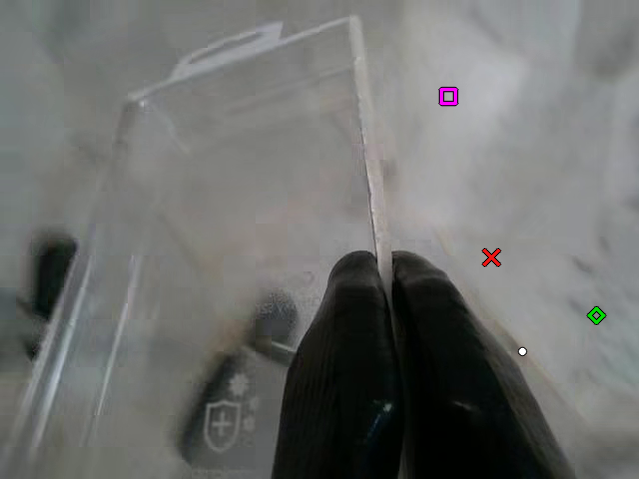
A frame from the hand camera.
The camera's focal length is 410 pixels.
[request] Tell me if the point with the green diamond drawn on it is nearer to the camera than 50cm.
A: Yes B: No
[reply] B
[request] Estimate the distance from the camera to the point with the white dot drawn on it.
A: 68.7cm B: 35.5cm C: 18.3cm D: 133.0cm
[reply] A
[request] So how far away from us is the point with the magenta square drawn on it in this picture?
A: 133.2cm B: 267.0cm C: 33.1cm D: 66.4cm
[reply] D
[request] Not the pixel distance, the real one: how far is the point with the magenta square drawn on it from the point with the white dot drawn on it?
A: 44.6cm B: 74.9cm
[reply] A
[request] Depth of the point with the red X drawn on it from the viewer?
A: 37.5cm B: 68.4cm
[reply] B
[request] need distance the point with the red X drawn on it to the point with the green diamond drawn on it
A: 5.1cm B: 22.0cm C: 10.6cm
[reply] B
